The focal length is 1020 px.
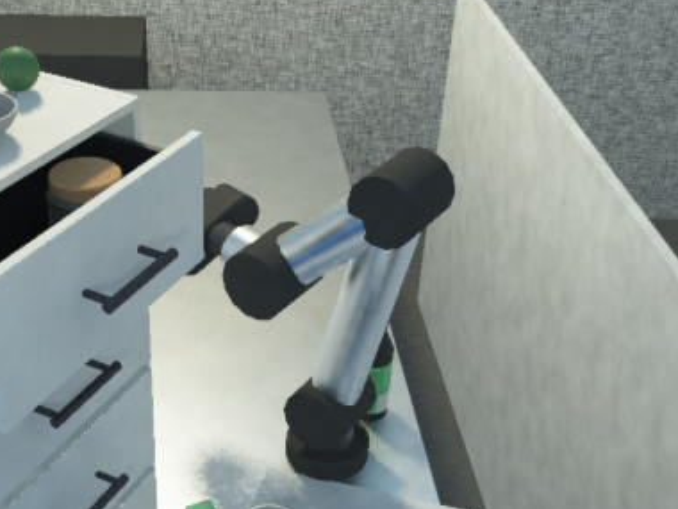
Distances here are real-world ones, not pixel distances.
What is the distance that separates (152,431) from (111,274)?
37.1 centimetres

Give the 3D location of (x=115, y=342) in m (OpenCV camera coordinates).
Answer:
(-0.236, 0.092, 1.071)

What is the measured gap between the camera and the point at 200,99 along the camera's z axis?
2.591 metres

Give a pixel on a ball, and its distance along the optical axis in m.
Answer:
(16, 68), 0.976 m

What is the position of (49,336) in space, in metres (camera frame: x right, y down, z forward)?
(-0.237, 0.067, 0.829)

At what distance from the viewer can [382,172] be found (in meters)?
1.192

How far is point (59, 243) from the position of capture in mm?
808

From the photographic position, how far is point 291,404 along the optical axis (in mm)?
1427

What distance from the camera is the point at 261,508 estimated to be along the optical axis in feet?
4.259

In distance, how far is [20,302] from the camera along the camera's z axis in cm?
78.1

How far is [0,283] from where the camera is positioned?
2.466 ft

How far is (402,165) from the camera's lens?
3.976 feet
